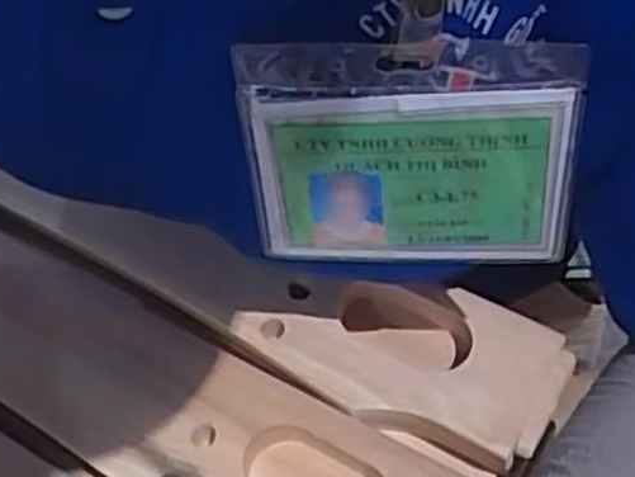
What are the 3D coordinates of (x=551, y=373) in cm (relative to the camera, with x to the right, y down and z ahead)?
(9.5, 5.5, 35.5)

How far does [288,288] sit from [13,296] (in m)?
0.121

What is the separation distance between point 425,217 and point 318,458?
0.124 metres

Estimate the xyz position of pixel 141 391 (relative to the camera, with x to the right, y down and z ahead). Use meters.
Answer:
(-0.072, 0.062, 0.363)

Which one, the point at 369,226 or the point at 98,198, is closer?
the point at 369,226

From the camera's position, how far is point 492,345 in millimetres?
361

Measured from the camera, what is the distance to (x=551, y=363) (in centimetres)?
35.6

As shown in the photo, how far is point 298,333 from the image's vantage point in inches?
14.70

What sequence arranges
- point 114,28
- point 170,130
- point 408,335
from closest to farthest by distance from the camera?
point 114,28 < point 170,130 < point 408,335

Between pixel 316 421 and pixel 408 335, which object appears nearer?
pixel 316 421

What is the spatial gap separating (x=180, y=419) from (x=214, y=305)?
0.052 metres

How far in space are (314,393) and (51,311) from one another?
12.2 cm

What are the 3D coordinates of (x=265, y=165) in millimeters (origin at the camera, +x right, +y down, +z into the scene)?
(-16, -23, 281)

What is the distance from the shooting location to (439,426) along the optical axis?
35.4 cm

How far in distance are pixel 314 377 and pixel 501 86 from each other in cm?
15.7

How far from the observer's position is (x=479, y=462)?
36.1 cm

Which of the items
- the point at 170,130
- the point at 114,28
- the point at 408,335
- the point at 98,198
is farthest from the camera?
the point at 408,335

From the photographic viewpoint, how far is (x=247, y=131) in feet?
0.900

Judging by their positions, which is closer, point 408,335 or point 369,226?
point 369,226

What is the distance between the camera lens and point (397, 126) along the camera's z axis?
10.42 inches

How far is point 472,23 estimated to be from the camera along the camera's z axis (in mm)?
246

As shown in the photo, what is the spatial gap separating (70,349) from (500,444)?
0.593 ft

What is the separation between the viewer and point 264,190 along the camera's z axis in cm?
28.9
